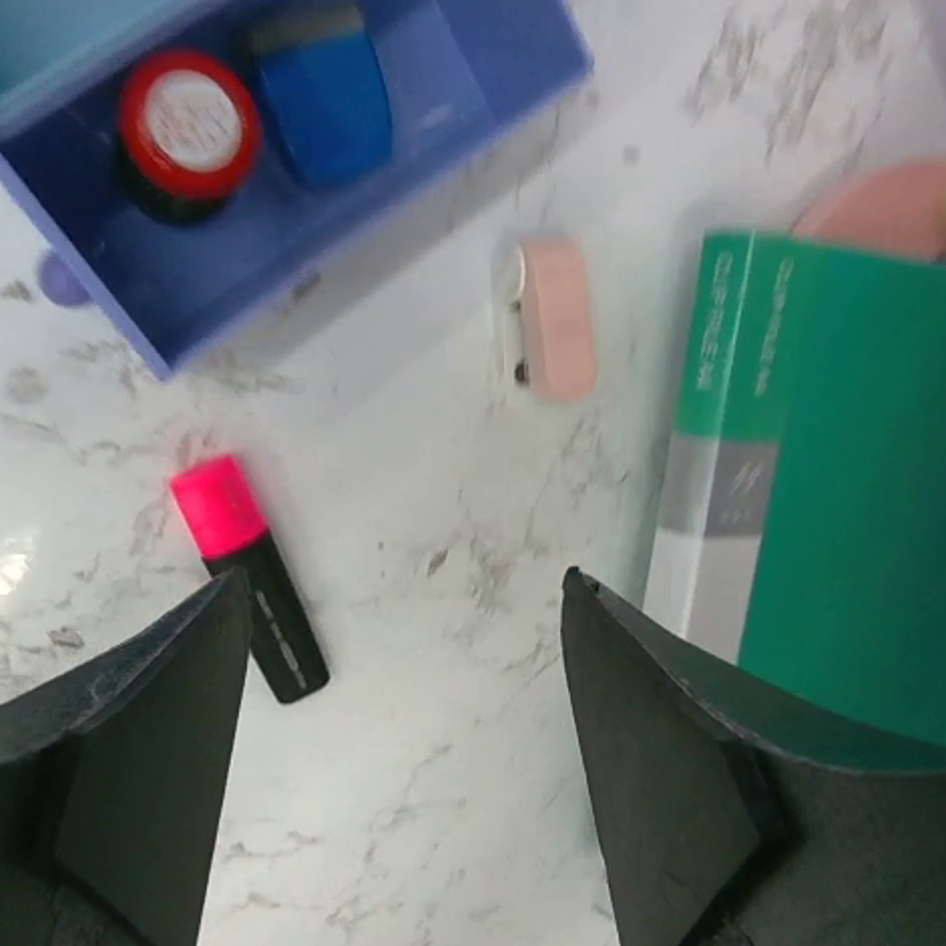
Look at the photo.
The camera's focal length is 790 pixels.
Query: Where does the pinkish eraser near (x=559, y=330) sit laterally compared with the fingertips?
(A) right 2 inches
(B) left 2 inches
Result: A
Query: How much reach is still needed along the approach axis to get level with the pink cap near (x=219, y=507)?
(A) 3 inches
(B) 4 inches
Result: B
Query: Need the left-right offset of the pink cap near (x=219, y=507) wrt the fingertips.
(A) right 3 inches
(B) left 3 inches
Result: B
Query: Approach-axis distance from fingertips to the pinkish eraser near (x=559, y=330), please.
(A) 6 inches
(B) 4 inches
(C) 3 inches
(D) 9 inches
Result: A
